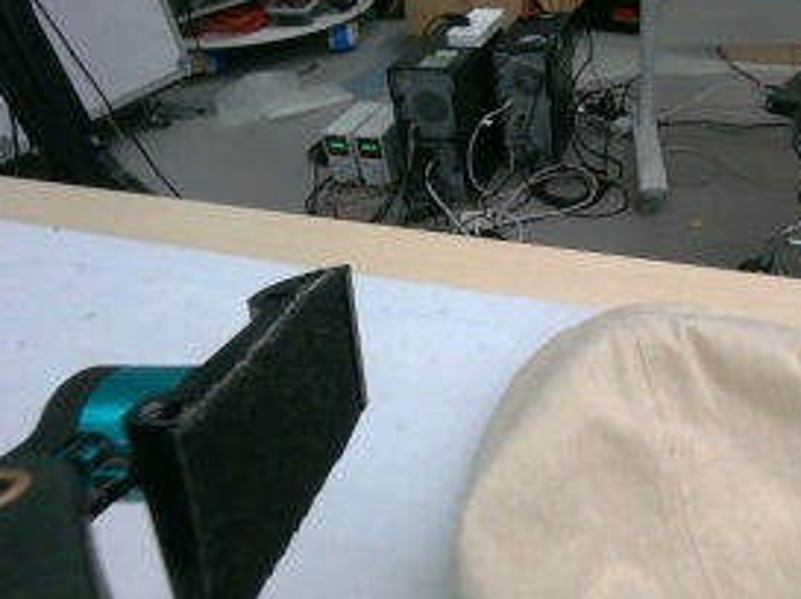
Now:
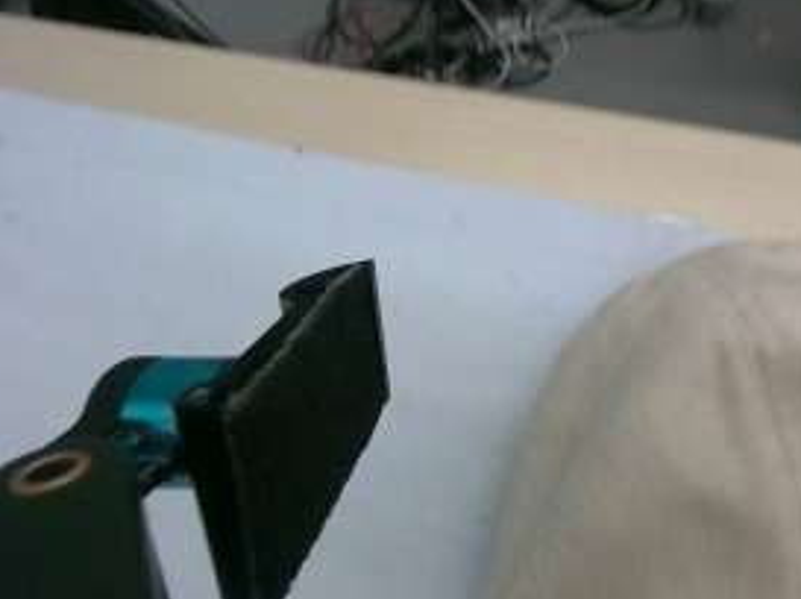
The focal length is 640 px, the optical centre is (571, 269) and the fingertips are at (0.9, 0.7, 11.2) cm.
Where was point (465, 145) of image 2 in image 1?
[443, 267]
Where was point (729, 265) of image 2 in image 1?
[624, 308]
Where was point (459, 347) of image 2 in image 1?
[440, 390]
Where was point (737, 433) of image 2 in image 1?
[625, 390]
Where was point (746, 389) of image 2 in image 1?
[630, 365]
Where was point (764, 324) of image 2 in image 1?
[641, 330]
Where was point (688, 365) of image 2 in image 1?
[594, 352]
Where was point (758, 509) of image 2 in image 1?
[640, 437]
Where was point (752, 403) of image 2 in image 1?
[634, 374]
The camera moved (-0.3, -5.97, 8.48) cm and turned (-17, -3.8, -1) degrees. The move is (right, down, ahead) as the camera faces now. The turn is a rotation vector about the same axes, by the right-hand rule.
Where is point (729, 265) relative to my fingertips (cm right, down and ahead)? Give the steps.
Match in image 1: (624, 308)
Lens distortion: small
Without the rotation = (624, 308) rotated by (17, 3.8, 1) degrees = (670, 116)
Parallax in y = 116 - 265 = -149 px
Pixels from centre = 116 - 269 = -153 px
Depth = (focal length * move down - pixels from centre * move ahead) / parallax = (640 * (-5.97) - (-153) * 8.48) / (-149) = (-3820.8 - (-1297.44)) / (-149) = -2523.36 / (-149) = 16.9 cm
Right of the camera = (x - centre x) * depth / focal length = (729 - 571) * 16.9 / 640 = 4.2 cm
Down from the camera = (y - centre y) * depth / focal length = (265 - 269) * 16.9 / 640 = -0.1 cm
From the fingertips = (right, down, depth) - fingertips = (4.2, -0.1, 16.9) - (0.9, 0.7, 11.2) = (3.3, -0.8, 5.7) cm
Between the fingers? no
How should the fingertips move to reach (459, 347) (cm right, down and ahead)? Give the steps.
Match in image 1: (440, 390)
Lens distortion: small
Without the rotation = (440, 390) rotated by (17, 3.8, 1) degrees = (485, 196)
Parallax in y = 196 - 347 = -151 px
Pixels from centre = 196 - 269 = -73 px
Depth = (focal length * move down - pixels from centre * move ahead) / parallax = (640 * (-5.97) - (-73) * 8.48) / (-151) = (-3820.8 - (-619.04)) / (-151) = -3201.76 / (-151) = 21.2 cm
Right of the camera = (x - centre x) * depth / focal length = (459 - 571) * 21.2 / 640 = -3.7 cm
Down from the camera = (y - centre y) * depth / focal length = (347 - 269) * 21.2 / 640 = 2.6 cm
From the fingertips = (right, down, depth) - fingertips = (-3.7, 2.6, 21.2) - (0.9, 0.7, 11.2) = (-4.6, 1.9, 10.0) cm
Between the fingers? no
